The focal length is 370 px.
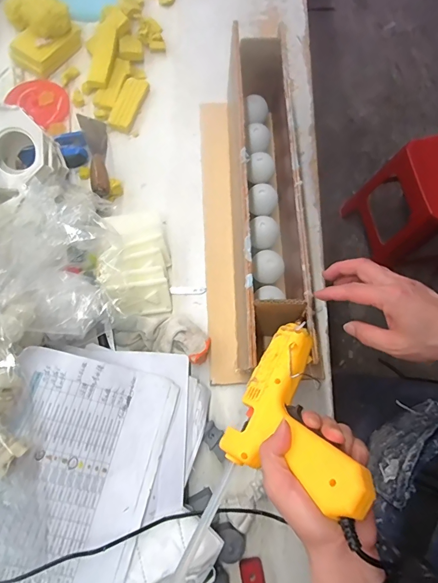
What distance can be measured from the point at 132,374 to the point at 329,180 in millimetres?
1400

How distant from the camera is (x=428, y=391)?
1.903ft

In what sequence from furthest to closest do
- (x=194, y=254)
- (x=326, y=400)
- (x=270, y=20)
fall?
(x=270, y=20) → (x=194, y=254) → (x=326, y=400)

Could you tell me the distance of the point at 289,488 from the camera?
30.6cm

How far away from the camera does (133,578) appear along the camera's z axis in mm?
424

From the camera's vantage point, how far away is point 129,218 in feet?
2.084

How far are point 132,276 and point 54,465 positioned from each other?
0.278 meters

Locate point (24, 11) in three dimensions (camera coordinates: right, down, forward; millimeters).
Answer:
(-362, -522, 682)

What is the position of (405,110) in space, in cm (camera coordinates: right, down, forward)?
(86.5, -83.7, 170.3)

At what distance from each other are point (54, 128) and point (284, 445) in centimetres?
66.2

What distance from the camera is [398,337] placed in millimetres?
364

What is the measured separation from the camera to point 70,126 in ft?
2.270

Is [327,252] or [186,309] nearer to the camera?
[186,309]

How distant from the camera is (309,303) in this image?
0.449 metres

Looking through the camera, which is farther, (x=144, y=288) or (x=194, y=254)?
(x=194, y=254)

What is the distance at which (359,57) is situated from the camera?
1790 mm

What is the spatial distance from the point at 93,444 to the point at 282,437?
0.899ft

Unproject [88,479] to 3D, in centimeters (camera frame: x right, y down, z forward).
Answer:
(-16.7, 24.0, 46.6)

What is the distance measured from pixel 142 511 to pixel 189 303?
30.0cm

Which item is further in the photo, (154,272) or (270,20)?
(270,20)

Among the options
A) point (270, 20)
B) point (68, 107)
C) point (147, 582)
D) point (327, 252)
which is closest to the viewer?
point (147, 582)

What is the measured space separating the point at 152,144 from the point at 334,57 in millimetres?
1533

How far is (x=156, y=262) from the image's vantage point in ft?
1.950
